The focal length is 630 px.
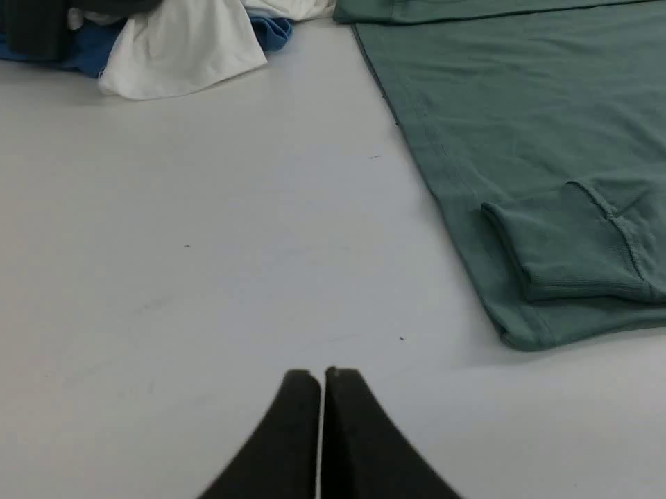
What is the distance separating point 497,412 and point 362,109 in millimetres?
285

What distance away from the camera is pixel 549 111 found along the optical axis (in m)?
0.451

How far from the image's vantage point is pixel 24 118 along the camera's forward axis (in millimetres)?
520

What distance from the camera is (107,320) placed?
0.323 metres

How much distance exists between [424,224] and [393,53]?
9.83 inches

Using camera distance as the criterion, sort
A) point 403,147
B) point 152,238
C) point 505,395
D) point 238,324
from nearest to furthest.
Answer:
point 505,395, point 238,324, point 152,238, point 403,147

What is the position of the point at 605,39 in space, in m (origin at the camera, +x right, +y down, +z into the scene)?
(0.229, -0.176, 0.540)

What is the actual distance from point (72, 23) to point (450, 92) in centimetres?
34.9

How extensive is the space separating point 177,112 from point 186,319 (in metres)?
0.243

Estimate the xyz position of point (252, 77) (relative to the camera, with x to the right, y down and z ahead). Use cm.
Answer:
(-7.0, -15.0, 54.5)

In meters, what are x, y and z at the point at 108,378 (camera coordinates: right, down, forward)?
(-0.106, 0.061, 0.292)

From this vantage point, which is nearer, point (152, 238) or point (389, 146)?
point (152, 238)

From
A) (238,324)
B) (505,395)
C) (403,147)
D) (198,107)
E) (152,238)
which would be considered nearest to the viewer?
(505,395)

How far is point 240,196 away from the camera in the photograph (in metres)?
0.403

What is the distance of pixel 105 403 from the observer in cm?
28.1

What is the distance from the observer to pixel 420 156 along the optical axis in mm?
422

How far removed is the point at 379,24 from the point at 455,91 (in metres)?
0.161

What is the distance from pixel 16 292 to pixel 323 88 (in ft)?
0.941

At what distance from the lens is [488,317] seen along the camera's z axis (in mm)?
305

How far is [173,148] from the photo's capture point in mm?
458

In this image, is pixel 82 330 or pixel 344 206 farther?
pixel 344 206

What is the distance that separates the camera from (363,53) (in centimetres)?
56.6
